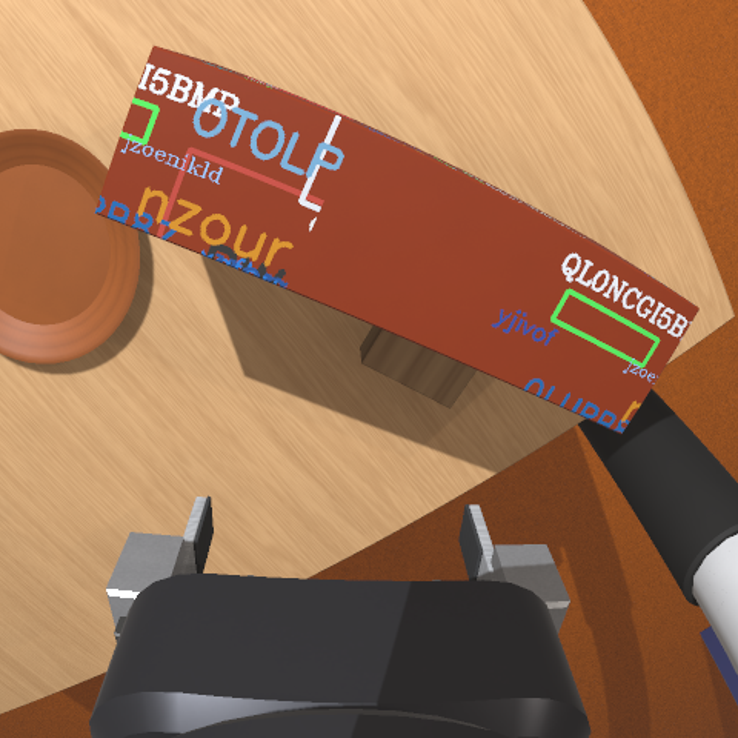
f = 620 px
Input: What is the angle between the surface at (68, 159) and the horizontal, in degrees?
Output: 28 degrees
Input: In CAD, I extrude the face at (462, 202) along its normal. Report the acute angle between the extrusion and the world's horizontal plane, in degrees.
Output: 90 degrees
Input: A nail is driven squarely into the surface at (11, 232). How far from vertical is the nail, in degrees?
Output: 0 degrees
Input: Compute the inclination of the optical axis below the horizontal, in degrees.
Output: 65 degrees
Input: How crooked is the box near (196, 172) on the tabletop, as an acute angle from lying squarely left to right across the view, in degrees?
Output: 25 degrees
